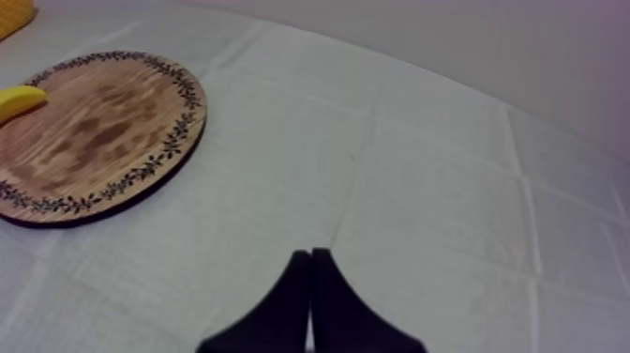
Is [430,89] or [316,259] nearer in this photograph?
[316,259]

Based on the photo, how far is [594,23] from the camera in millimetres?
479

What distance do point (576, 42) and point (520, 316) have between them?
0.503 meters

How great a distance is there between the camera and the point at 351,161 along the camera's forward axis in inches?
15.56

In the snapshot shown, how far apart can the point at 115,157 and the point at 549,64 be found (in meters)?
0.676

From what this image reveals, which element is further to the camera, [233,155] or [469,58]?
[469,58]

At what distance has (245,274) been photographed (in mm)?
277

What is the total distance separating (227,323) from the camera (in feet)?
0.804

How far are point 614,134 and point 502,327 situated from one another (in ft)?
1.844

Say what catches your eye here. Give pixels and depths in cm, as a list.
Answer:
- board (93, 131): 33.3 cm

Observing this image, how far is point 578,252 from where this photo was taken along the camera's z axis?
377 millimetres

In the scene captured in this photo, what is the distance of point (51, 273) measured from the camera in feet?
0.739

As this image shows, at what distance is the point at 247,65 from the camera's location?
1.600ft

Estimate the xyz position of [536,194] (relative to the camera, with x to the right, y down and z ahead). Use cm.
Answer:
(28.4, 2.3, 43.2)

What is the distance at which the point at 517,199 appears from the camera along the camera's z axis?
41.7 cm

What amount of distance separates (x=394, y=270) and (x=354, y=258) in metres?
0.037

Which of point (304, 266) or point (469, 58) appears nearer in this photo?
point (304, 266)

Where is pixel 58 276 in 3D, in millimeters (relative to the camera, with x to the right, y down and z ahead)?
(-213, 79, 227)
